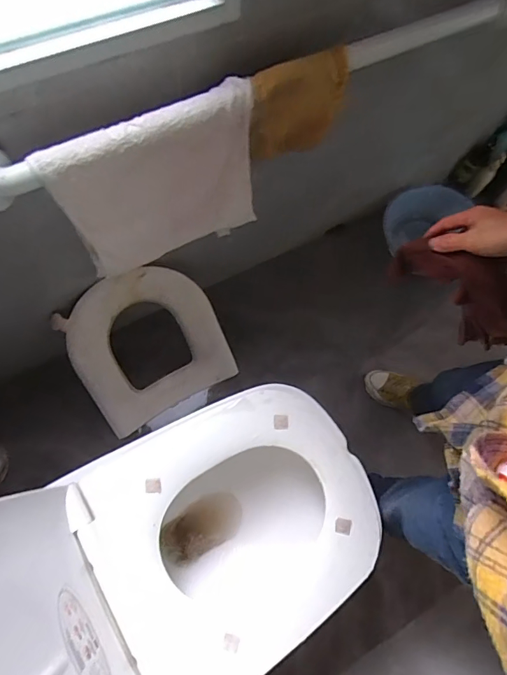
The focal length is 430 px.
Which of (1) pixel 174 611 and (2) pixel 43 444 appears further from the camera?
(2) pixel 43 444

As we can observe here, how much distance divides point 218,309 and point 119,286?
0.393 metres

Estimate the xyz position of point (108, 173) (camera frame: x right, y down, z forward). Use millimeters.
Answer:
(-203, -230, 602)

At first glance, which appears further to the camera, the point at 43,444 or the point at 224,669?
the point at 43,444

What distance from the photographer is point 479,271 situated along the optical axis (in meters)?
0.545

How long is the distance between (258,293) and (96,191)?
0.834 meters

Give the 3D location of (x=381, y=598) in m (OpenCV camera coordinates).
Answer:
(0.330, 0.674, 1.109)

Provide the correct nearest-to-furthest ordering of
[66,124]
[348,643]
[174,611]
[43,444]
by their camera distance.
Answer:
[66,124] → [174,611] → [348,643] → [43,444]

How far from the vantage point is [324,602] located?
728mm

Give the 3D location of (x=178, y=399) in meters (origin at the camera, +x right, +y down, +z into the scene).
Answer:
(-0.217, 0.179, 1.236)

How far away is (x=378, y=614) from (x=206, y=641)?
612 millimetres

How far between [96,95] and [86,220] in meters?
0.175

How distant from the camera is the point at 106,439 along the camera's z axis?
1.217 meters

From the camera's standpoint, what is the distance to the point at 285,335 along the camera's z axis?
141.1 cm

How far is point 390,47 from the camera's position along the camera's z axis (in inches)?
27.15

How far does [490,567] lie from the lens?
8.02 inches

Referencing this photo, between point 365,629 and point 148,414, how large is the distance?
79.9 cm

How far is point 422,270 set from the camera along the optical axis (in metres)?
0.631

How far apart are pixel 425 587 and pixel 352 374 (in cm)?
61.7

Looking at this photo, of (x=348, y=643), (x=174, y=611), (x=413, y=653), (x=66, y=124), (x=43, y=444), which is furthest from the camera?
(x=43, y=444)

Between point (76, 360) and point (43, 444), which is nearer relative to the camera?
point (76, 360)

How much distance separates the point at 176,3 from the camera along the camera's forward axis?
0.553 m

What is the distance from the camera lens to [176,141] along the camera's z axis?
632mm
